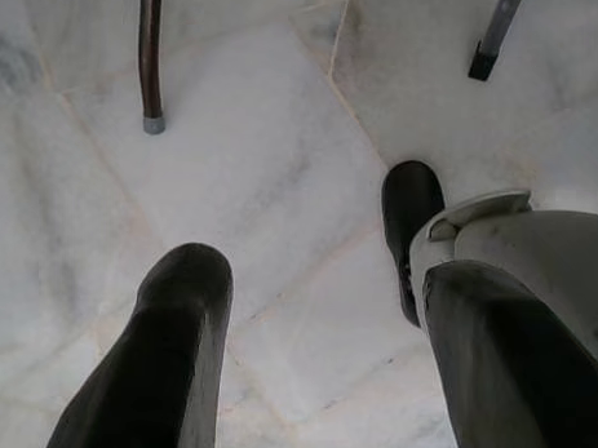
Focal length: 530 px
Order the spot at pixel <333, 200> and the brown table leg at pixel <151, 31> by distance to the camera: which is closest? brown table leg at pixel <151, 31>
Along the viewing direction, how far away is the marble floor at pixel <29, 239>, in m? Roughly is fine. 0.69
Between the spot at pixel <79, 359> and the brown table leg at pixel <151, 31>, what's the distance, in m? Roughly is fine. 0.43
